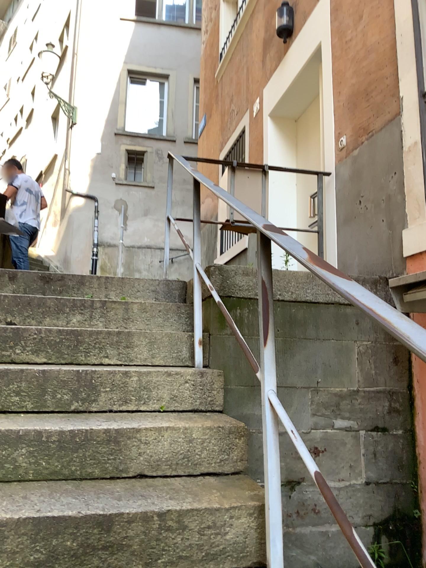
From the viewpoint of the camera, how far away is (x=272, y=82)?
15.3 feet

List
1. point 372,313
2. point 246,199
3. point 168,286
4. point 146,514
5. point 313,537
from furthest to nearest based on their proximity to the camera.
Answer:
point 246,199 → point 168,286 → point 313,537 → point 146,514 → point 372,313

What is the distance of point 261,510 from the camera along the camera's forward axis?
1322 millimetres

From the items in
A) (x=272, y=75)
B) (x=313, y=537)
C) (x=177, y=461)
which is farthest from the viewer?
(x=272, y=75)

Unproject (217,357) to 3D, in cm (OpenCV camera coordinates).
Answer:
(2, 36, 229)

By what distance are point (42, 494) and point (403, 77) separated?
2.69 metres

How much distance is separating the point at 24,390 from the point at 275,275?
51.0 inches

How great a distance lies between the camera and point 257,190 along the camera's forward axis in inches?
134

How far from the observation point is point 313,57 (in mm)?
4062

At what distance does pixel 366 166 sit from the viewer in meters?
3.04

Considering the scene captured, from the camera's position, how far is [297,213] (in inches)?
193

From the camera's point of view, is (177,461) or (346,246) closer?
(177,461)

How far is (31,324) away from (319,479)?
1.77 meters

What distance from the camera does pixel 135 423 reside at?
160 cm

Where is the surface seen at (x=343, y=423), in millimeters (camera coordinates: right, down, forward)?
(659, 716, 2387)

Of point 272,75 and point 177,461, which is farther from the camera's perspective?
point 272,75

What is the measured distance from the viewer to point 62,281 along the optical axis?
106 inches

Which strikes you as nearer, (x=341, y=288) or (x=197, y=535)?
(x=341, y=288)

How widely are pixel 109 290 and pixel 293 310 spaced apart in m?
1.07

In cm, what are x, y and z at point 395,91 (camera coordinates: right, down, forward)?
(106, -112, 276)

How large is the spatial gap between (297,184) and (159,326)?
121 inches

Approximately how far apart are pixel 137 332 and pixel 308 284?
903 millimetres

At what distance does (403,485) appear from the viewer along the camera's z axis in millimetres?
2402
